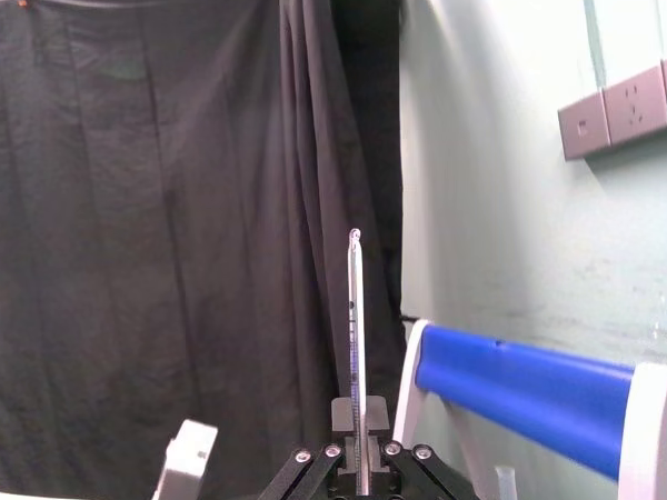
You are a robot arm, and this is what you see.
The photo places pixel (647, 433) at a depth of 0.246 metres.
The distance between the camera and pixel (607, 116) comes out to 0.636 metres.
The segment joining pixel (607, 116) and pixel (484, 223) has a length of 0.392 metres.
In camera coordinates, pixel (235, 148) has a depth of 1.164 metres.
Pixel (570, 451) has a depth from the camera of 0.297 metres.
Along the camera's viewing axis, pixel (611, 347) is 0.708 metres out.
The camera is separated from pixel (484, 223) by 0.999 metres.
